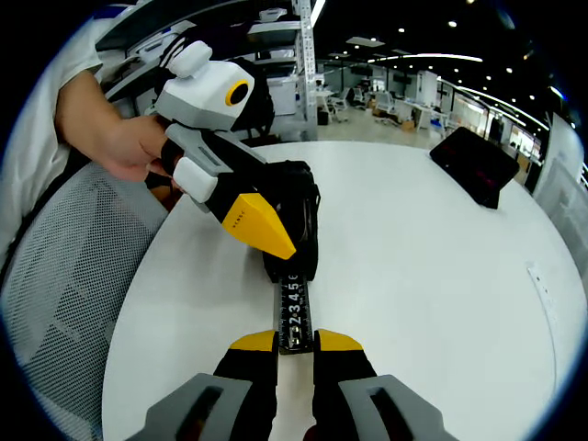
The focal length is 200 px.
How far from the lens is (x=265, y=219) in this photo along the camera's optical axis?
0.121m

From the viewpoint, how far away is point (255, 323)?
0.147 meters

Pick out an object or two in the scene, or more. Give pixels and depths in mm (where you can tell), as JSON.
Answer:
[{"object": "grey mesh chair", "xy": [74, 266]}, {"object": "blade", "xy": [294, 313], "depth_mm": 124}]

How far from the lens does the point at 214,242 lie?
0.222 metres

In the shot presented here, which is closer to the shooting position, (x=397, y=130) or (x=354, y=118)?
(x=397, y=130)

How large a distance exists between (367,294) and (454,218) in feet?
0.665

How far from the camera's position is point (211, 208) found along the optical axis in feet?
0.404

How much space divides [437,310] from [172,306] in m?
0.256

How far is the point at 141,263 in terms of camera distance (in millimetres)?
199

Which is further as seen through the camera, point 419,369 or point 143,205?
point 143,205

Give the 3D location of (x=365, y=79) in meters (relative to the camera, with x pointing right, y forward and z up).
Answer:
(1.904, 3.894, 4.267)

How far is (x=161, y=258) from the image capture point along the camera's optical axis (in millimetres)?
204

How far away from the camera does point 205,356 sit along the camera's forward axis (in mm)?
122

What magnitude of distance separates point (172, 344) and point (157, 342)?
0.060ft

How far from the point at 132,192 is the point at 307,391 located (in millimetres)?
336

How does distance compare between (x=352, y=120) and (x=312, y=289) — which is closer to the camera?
(x=312, y=289)

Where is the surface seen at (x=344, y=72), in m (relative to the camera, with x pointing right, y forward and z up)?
(1.294, 3.832, 4.390)

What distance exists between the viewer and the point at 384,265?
18.2 cm
